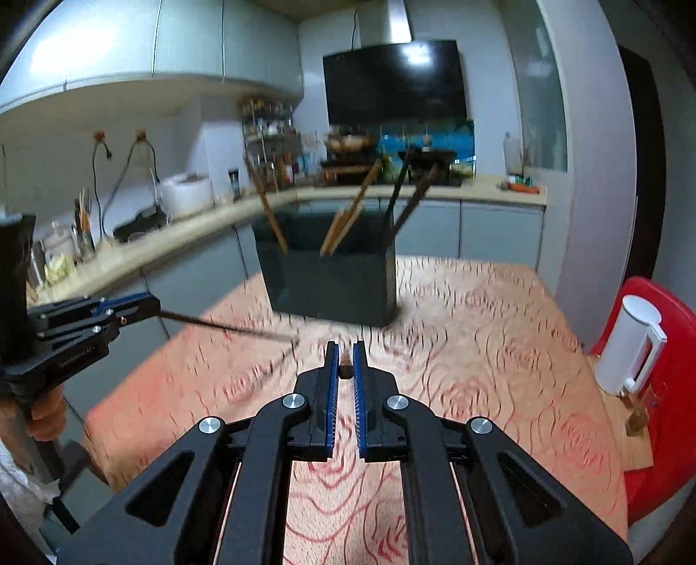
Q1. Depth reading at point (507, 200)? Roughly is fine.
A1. 92 cm

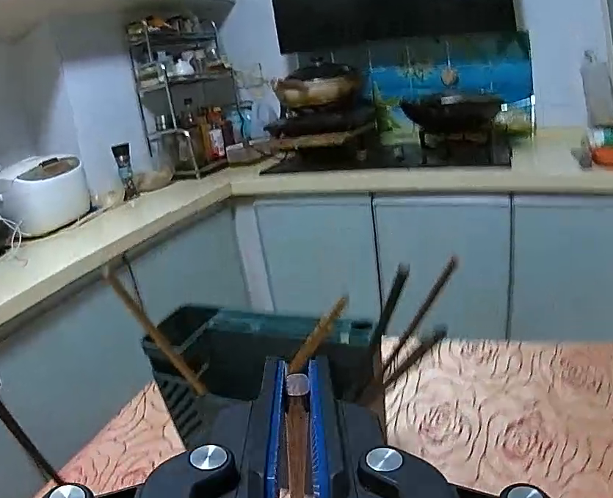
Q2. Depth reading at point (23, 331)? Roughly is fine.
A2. 74 cm

